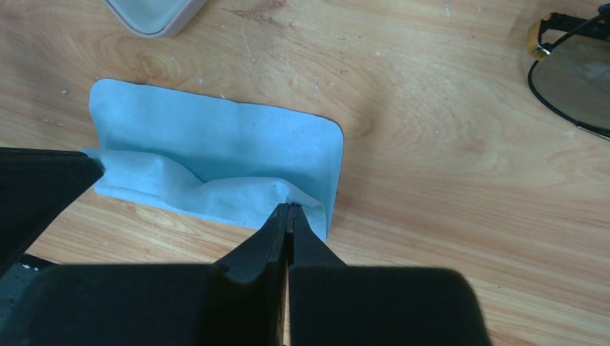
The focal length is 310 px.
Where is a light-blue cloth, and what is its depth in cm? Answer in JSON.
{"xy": [208, 158], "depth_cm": 16.8}
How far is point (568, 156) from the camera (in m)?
0.132
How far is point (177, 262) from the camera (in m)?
0.206
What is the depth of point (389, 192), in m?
0.155
